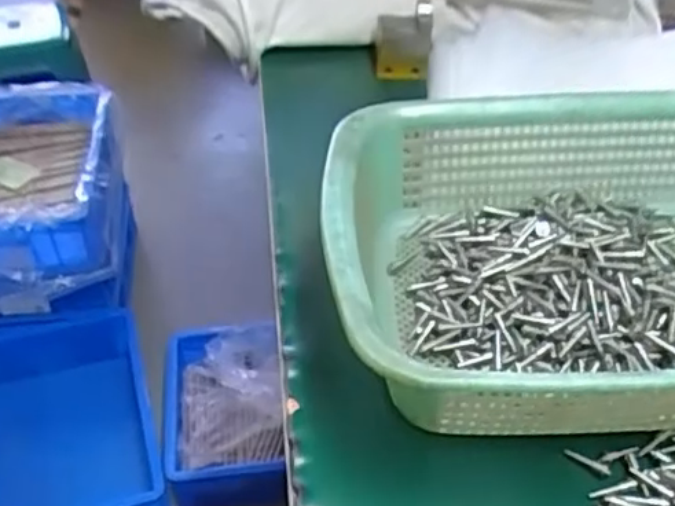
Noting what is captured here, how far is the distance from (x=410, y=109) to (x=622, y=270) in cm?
15.3

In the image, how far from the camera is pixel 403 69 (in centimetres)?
63.0

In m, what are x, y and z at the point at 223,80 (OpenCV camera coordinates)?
(-0.255, -0.380, 1.814)

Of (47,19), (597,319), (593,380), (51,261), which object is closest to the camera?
(593,380)

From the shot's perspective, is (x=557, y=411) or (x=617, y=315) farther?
(x=617, y=315)

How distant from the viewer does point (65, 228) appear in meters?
1.13

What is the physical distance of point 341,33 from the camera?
0.66 m

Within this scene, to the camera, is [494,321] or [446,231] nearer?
[494,321]

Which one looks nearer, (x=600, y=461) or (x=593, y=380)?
(x=593, y=380)

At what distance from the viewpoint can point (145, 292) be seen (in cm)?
180.0

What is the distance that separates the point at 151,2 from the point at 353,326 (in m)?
0.42

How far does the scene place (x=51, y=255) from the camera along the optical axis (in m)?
1.15

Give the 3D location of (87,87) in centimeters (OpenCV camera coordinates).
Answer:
(-41.5, -26.9, 134.7)

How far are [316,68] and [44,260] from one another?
2.167 ft

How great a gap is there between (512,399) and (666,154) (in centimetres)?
22.2

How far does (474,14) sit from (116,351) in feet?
2.80

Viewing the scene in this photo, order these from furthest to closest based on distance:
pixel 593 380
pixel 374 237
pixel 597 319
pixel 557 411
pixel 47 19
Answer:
pixel 47 19
pixel 374 237
pixel 597 319
pixel 557 411
pixel 593 380

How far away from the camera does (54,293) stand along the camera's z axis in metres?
1.18

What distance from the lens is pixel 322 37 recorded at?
0.67 metres

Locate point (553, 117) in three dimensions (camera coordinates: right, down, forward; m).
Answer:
(0.128, -0.078, 0.463)

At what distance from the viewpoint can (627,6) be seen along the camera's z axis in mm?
701

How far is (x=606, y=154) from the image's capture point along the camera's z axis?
18.80 inches

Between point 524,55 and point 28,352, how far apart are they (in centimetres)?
95.0
